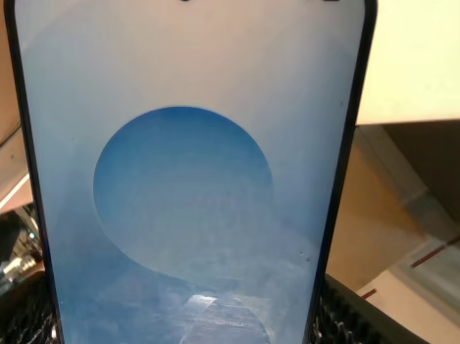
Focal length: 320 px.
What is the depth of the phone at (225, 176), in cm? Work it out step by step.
Real size ~ 7.1 cm
Edges: (31, 176), (343, 176)
Size in pixels = 343 - 31 = 312 px
Distance from the camera = focal length * real size / size in pixels = 320 * 7.1 / 312 = 7.3 cm
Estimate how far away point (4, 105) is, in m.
0.322
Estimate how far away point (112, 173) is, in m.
0.072
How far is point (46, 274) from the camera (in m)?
0.083
